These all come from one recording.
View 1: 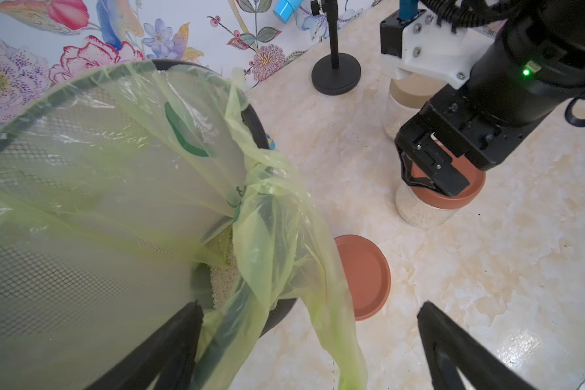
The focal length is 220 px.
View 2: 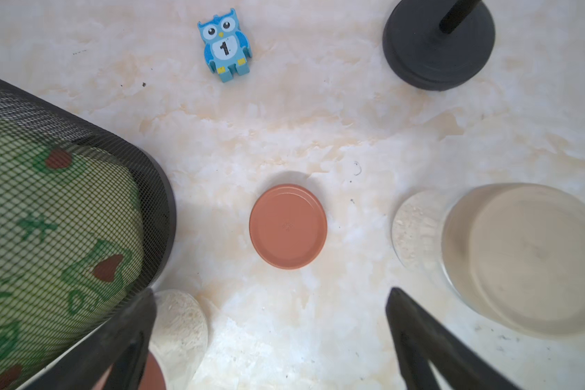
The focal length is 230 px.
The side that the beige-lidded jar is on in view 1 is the right.
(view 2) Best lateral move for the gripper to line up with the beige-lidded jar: right.
